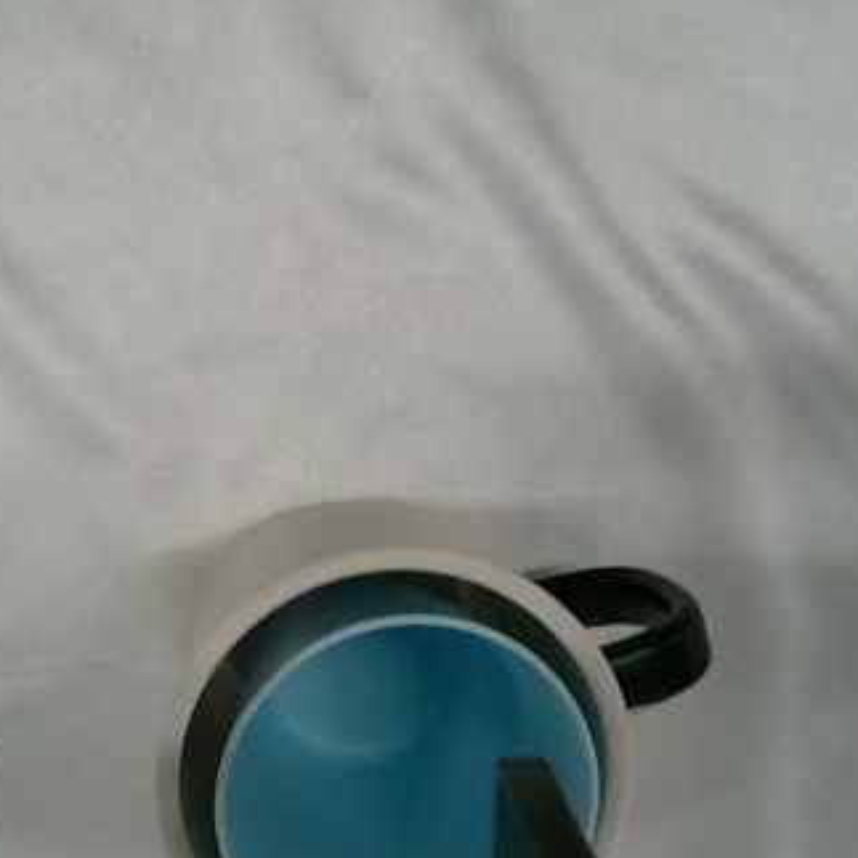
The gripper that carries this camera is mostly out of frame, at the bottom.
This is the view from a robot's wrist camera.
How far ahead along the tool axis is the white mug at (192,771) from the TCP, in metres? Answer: 0.04 metres
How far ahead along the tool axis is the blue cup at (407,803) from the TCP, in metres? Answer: 0.09 metres
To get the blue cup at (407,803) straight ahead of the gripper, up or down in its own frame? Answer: down
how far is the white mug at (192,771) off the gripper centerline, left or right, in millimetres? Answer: left: 12 millimetres
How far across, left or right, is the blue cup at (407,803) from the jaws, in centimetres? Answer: right: 3 centimetres
